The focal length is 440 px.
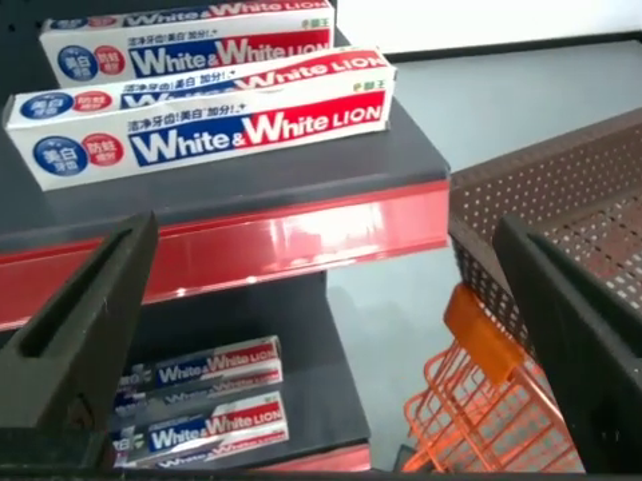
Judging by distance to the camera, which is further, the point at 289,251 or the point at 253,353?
the point at 253,353

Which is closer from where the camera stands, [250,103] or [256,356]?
[250,103]

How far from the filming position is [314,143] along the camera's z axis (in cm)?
28.7

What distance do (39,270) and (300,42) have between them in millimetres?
246

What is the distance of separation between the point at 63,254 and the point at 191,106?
0.353 feet

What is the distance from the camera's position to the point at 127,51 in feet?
1.038

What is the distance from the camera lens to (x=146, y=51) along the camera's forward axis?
12.58 inches

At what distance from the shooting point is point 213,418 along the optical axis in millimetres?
558

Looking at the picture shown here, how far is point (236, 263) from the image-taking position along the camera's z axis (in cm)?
25.3

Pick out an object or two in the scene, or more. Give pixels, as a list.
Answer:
- cart [621,229]

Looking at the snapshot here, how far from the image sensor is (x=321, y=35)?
1.120 ft

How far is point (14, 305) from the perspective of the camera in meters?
0.228

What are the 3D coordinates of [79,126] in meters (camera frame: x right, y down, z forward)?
(-0.133, -0.063, 0.233)

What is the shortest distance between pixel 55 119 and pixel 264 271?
0.141 m

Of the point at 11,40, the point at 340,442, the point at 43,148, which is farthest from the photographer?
the point at 340,442

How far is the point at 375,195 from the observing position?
0.260 meters

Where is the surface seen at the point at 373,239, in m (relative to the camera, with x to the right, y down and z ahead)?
(0.031, 0.000, 0.267)

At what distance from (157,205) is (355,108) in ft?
0.444
